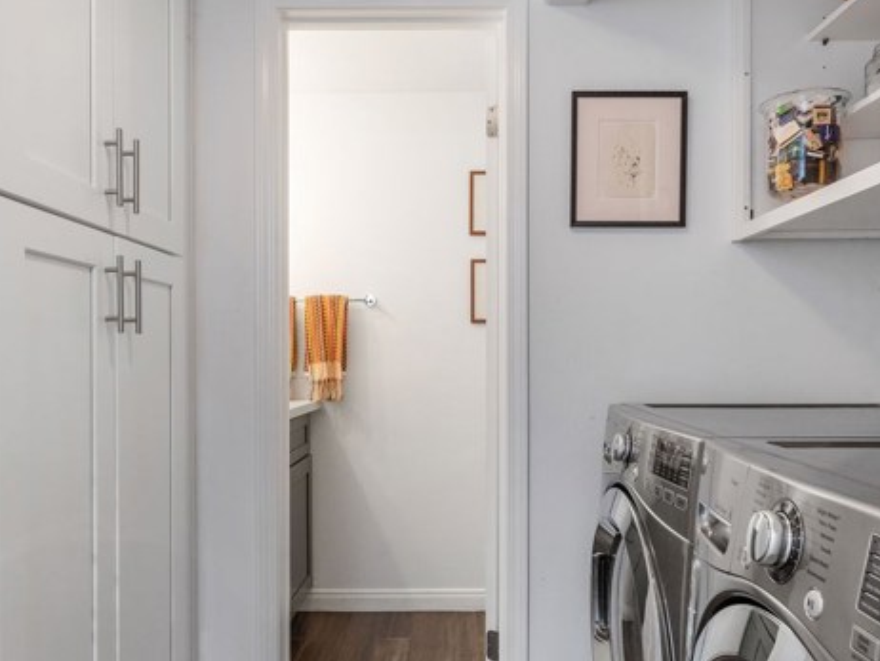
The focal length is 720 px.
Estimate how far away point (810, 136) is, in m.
1.521
